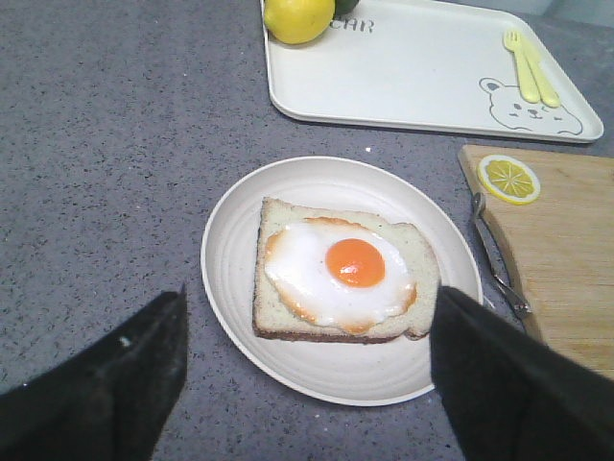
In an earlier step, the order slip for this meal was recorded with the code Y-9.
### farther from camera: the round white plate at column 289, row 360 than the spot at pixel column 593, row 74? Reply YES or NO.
NO

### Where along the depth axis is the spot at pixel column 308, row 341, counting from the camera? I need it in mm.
306

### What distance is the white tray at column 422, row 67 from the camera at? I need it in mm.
551

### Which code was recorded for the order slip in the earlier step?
The order slip was recorded with the code Y-9.

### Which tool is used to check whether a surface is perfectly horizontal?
A spirit level

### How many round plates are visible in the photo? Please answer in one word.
One

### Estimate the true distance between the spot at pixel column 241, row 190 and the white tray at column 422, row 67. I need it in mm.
311

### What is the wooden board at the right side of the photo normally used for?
It is normally used as a surface for cutting and preparing food.

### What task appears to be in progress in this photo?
Assembling an egg sandwich

